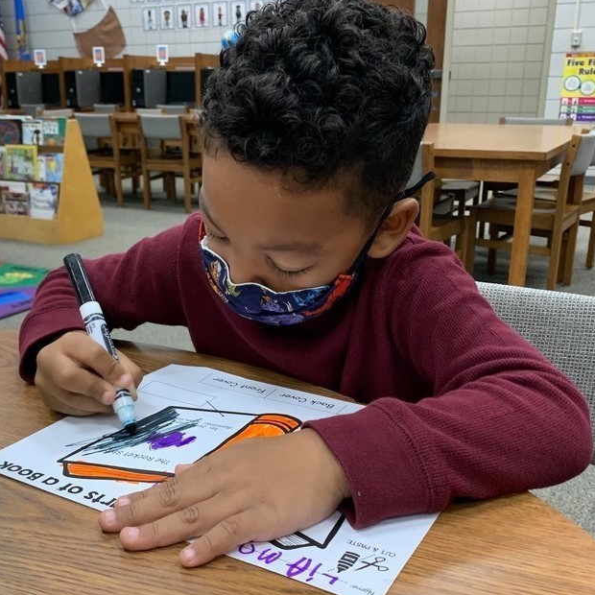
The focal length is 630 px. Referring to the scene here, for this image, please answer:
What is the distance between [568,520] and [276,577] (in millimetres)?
233

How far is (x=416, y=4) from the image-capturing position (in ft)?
20.3

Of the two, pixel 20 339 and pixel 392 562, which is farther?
pixel 20 339

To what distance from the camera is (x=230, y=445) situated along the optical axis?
0.54 metres

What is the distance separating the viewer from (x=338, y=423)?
0.52 metres

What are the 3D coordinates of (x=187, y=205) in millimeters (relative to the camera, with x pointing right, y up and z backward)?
(-835, 696, -4756)

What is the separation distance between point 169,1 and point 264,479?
24.0ft

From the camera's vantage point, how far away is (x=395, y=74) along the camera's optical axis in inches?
23.6

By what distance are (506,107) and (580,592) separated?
6.81 metres

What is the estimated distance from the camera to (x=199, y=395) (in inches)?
27.4

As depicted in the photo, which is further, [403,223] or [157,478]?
[403,223]

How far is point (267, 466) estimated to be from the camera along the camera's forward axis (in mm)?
491

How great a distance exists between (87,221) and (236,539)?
370cm

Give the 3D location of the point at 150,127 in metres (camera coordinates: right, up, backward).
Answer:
(-1.09, 1.26, -4.62)

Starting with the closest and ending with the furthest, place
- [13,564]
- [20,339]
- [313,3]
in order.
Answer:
[13,564]
[313,3]
[20,339]

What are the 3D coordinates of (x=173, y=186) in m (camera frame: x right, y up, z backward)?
(-1.05, 0.94, -5.31)

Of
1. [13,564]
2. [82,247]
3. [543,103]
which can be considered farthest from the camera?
[543,103]

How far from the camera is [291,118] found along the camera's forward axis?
57 cm

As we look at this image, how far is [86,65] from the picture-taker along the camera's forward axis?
642cm

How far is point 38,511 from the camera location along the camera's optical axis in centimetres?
49

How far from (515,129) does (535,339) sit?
9.18 ft

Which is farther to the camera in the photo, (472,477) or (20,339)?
(20,339)

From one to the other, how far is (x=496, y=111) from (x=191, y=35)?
133 inches
